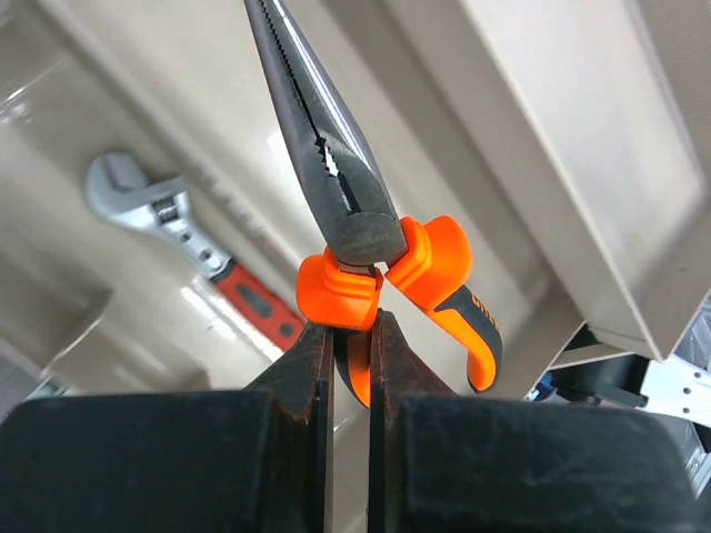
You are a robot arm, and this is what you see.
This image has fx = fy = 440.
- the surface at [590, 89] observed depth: 27.8 cm
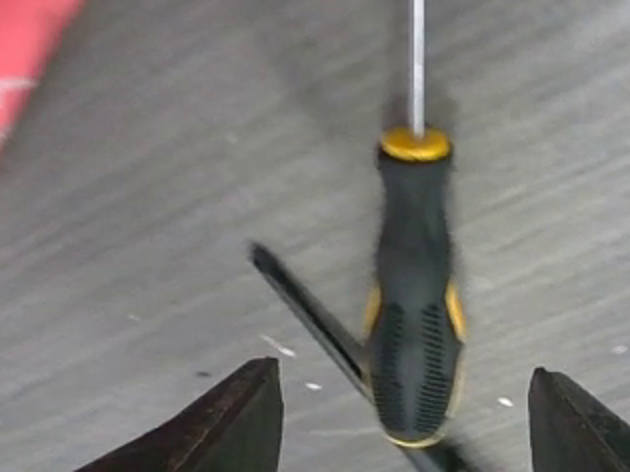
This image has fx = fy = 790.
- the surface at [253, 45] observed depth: 17.5 cm
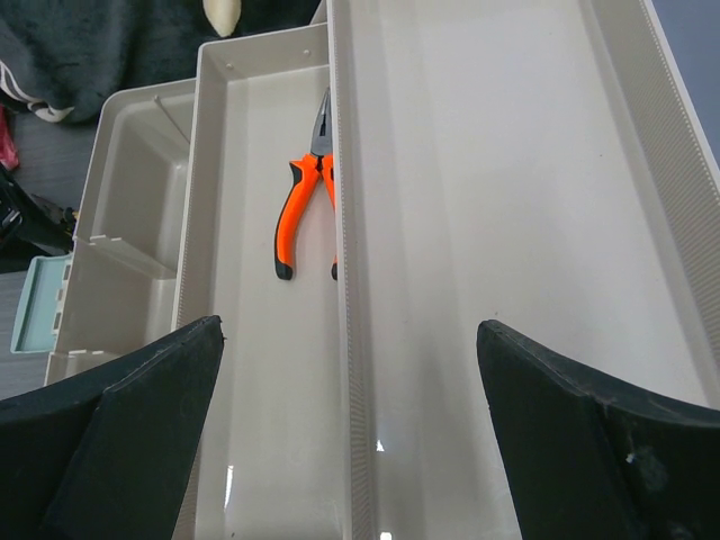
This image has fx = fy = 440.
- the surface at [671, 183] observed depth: 21.3 cm
